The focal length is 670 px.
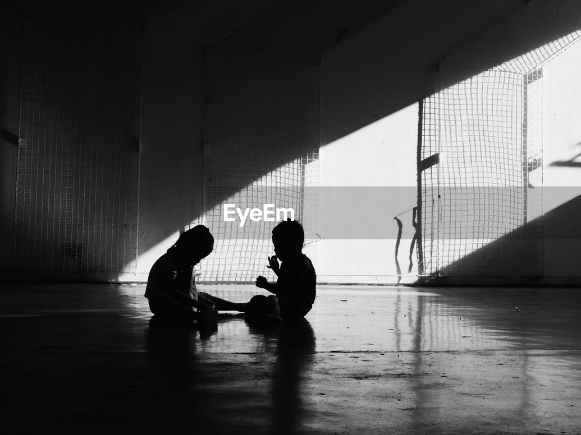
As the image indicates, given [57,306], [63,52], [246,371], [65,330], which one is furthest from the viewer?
[63,52]

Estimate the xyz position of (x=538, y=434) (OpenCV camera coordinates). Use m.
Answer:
(0.59, 0.52, 1.58)

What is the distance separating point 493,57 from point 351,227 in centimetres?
277

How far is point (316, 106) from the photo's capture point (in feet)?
26.0

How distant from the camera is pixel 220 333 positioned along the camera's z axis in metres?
3.43

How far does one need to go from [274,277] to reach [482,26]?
4.01m

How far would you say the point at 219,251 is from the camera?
769 cm

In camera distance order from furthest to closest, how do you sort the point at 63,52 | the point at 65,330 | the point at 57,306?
1. the point at 63,52
2. the point at 57,306
3. the point at 65,330

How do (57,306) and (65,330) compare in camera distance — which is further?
(57,306)

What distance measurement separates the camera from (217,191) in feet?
25.5

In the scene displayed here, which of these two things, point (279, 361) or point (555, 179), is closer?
point (279, 361)

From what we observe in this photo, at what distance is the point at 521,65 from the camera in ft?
26.9

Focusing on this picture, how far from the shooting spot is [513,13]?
8185mm

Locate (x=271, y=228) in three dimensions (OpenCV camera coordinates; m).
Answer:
(-0.22, 0.13, 7.75)

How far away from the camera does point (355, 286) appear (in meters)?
7.71

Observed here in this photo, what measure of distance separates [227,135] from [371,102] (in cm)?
178

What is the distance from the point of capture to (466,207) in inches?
315

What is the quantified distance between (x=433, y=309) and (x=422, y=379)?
2853 millimetres

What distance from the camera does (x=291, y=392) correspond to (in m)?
2.03

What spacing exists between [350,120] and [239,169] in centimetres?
145

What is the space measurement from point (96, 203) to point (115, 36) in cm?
191

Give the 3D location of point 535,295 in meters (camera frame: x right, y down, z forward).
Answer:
(2.45, 0.78, 6.62)

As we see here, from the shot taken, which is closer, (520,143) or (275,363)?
(275,363)
